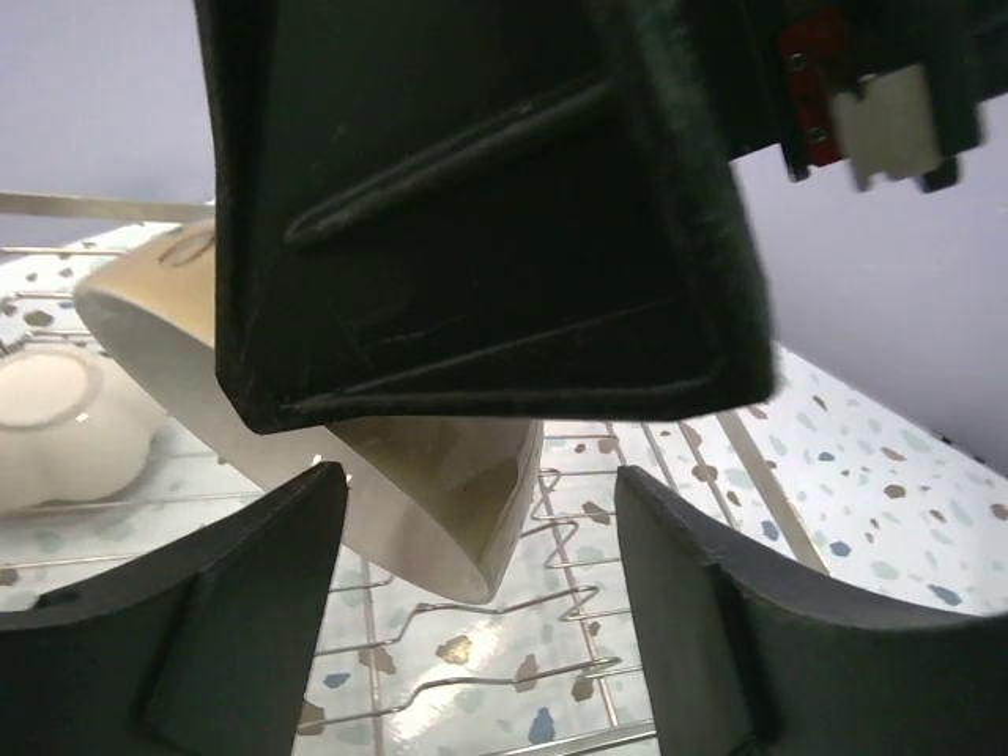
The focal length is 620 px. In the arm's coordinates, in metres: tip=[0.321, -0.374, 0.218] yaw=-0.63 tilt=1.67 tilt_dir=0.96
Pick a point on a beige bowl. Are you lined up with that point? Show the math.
Beige bowl: pixel (427, 504)
Spot straight below the gripper: (415, 752)
Gap right in the image ≈ -0.012 m
Gap up in the image ≈ -0.024 m (as if seen from straight overhead; perspective puts the point's pixel above the landing spot)
Image right, in the arm's axes = (cos(yaw), sin(yaw)) = (cos(-0.63), sin(-0.63)) = (0.808, -0.589)
Image up, in the arm's axes = (-sin(yaw), cos(yaw)) = (0.589, 0.808)
Move = gap right × image right + gap up × image up = -0.012 × (0.808, -0.589) + (-0.024) × (0.589, 0.808) = (-0.024, -0.012) m
New position = tip + move = (0.321, -0.374) + (-0.024, -0.012) = (0.297, -0.386) m
Length of the move = √((-0.024)² + (-0.012)²) = 0.027 m
Lined up (within 0.02 m)? 0.027 ≥ 0.02, so no
